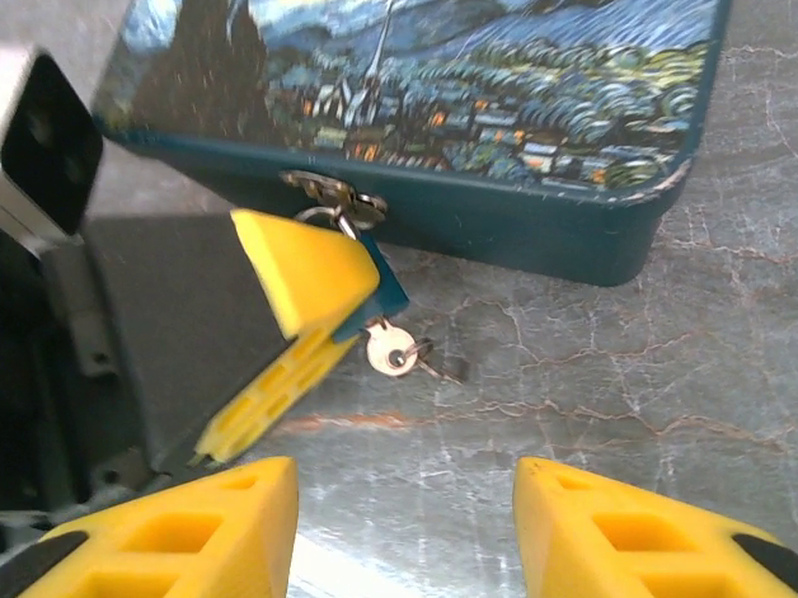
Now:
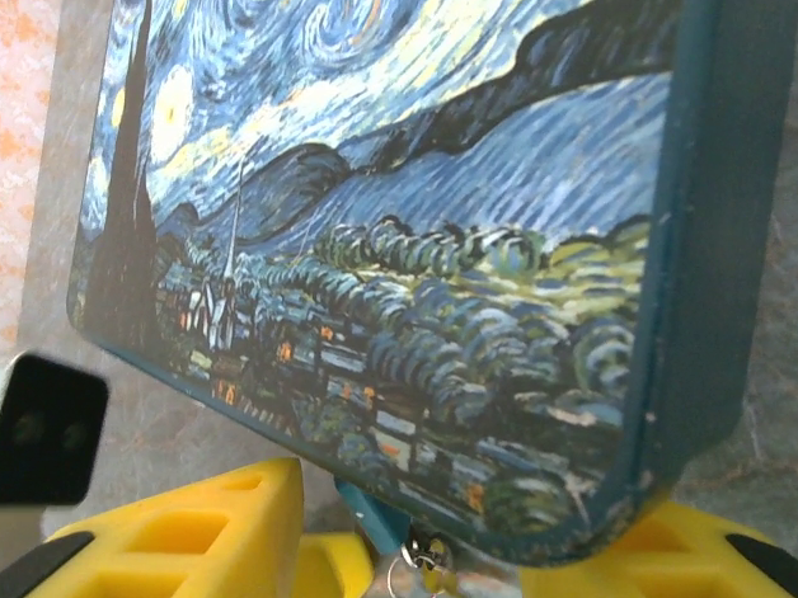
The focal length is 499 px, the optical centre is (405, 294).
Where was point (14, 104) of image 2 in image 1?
out of view
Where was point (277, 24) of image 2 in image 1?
out of view
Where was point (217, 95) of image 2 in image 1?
out of view
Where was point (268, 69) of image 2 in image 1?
out of view
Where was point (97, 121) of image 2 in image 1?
out of view
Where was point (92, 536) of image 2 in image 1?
on the gripper
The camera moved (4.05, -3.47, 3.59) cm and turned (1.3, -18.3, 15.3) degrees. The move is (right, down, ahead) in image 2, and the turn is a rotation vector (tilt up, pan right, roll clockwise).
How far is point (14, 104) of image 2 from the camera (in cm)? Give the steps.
Same point in image 1: out of view, so can't triangulate
Depth: about 56.5 cm
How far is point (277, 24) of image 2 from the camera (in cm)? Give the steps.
Same point in image 1: out of view, so can't triangulate
Depth: about 8.7 cm
